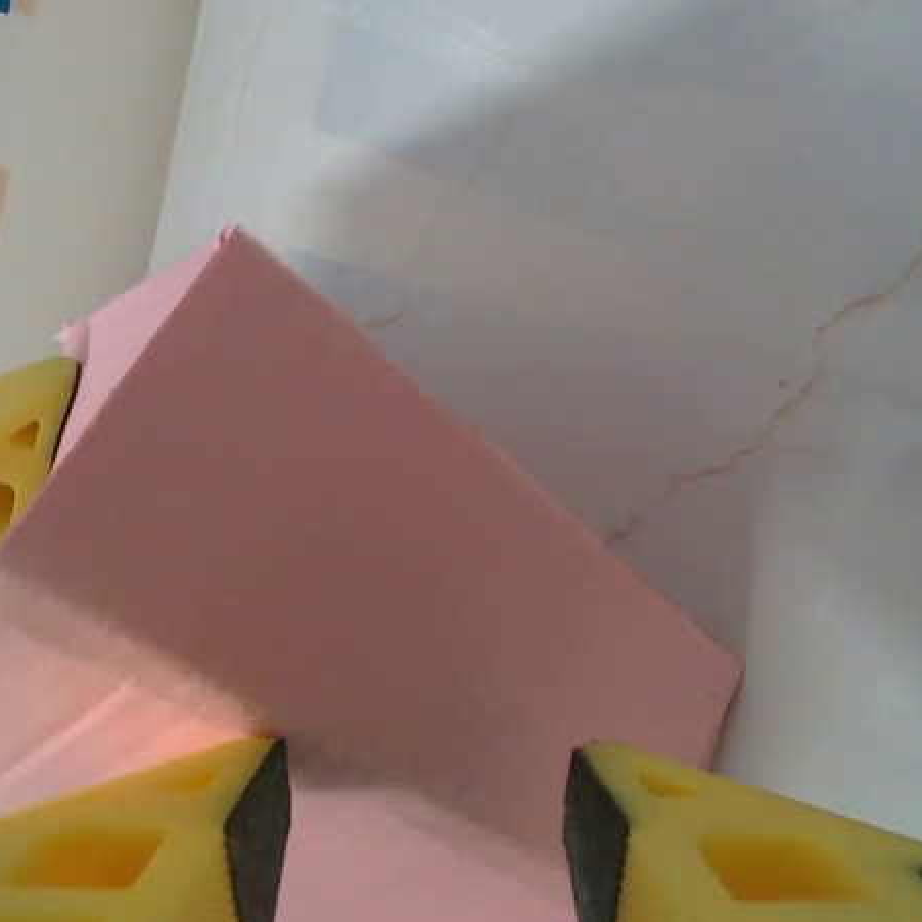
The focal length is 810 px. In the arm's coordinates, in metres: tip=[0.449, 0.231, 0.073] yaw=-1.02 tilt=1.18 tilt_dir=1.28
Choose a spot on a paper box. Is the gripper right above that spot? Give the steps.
Paper box: pixel (340, 555)
Where the gripper would land: (426, 777)
Gap right in the image ≈ 0.003 m
Gap up in the image ≈ 0.024 m
Image right, in the arm's axes = (cos(yaw), sin(yaw)) = (cos(-1.02), sin(-1.02)) = (0.523, -0.852)
Image up, in the arm's axes = (-sin(yaw), cos(yaw)) = (0.852, 0.523)
Move = gap right * image right + gap up * image up = 0.003 * (0.523, -0.852) + 0.024 * (0.852, 0.523) = (0.022, 0.010) m
New position = tip + move = (0.449, 0.231) + (0.022, 0.010) = (0.471, 0.241) m
Distance to move = sqrt(0.022^2 + 0.010^2) = 0.024 m
Lined up (within 0.02 m)? 0.024 >= 0.02, so no
